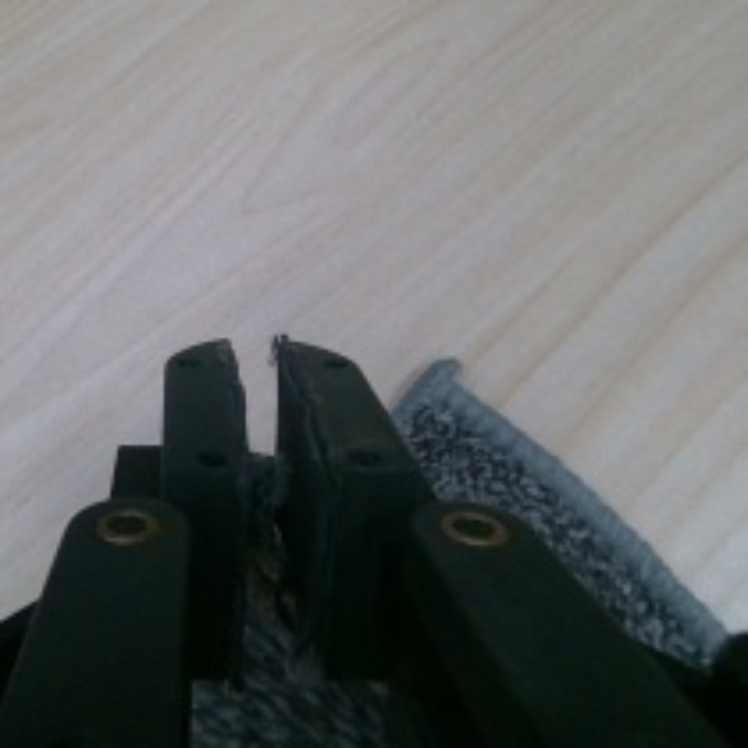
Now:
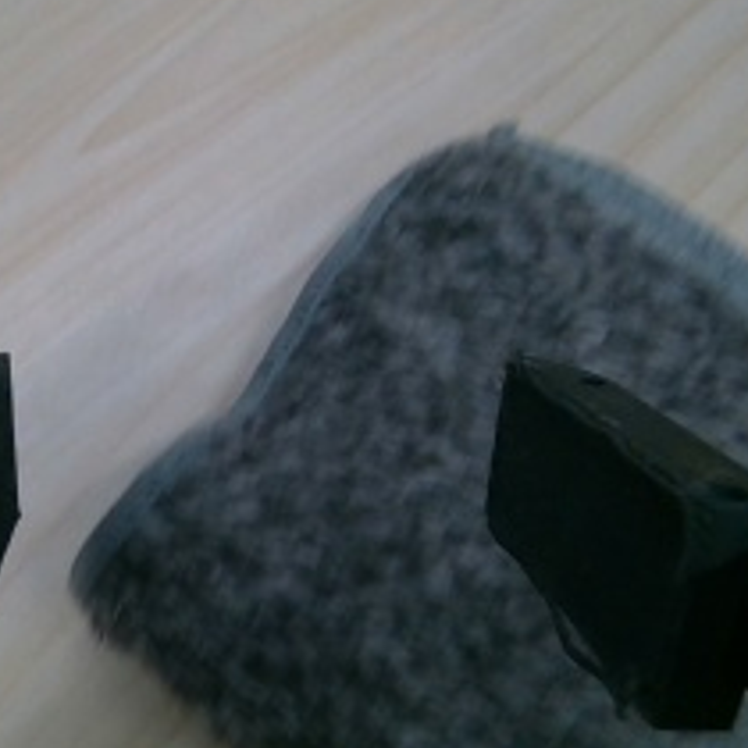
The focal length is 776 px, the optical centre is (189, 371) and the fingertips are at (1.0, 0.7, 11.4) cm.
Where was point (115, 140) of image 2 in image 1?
[23, 415]
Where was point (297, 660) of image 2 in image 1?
out of view
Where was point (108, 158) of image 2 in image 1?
[16, 438]
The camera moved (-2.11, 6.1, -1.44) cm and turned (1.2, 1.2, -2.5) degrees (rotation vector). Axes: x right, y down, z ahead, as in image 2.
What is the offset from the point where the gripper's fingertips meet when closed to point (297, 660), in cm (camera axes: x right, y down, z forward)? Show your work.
Same point in image 1: out of view, so can't triangulate
Estimated depth: about 13.9 cm
Right of the camera = (x - centre x) * depth / focal length = (297 - 189) * 13.9 / 776 = 1.9 cm
Down from the camera = (y - centre y) * depth / focal length = (660 - 371) * 13.9 / 776 = 5.2 cm
Offset = (right, down, depth) - fingertips = (1.9, 5.2, 13.9) - (1.0, 0.7, 11.4) = (0.9, 4.5, 2.5) cm
Would the fingertips close on that exact spot? no
